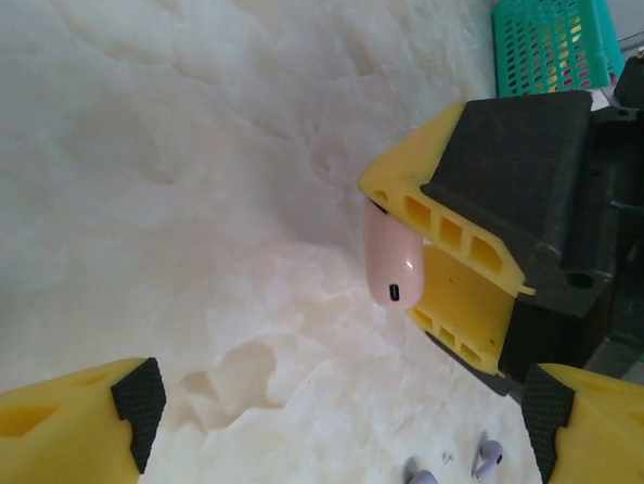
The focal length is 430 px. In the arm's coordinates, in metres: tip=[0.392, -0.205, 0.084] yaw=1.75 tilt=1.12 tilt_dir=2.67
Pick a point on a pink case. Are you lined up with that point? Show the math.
Pink case: at (394, 250)
Where the gripper would land if lowered vertically: (171, 379)
Error right in the image ≈ 0.036 m
Error up in the image ≈ 0.040 m
Image right, in the arm's axes = (cos(yaw), sin(yaw)) = (cos(1.75), sin(1.75)) = (-0.178, 0.984)
Image up, in the arm's axes = (-sin(yaw), cos(yaw)) = (-0.984, -0.178)
Move = error right * image right + error up * image up = 0.036 * (-0.178, 0.984) + 0.040 * (-0.984, -0.178) = (-0.046, 0.028) m
New position = tip + move = (0.392, -0.205) + (-0.046, 0.028) = (0.346, -0.177) m
Length of the move = sqrt((-0.046)^2 + 0.028^2) = 0.054 m
Lined up (within 0.02 m)? 0.054 >= 0.02, so no
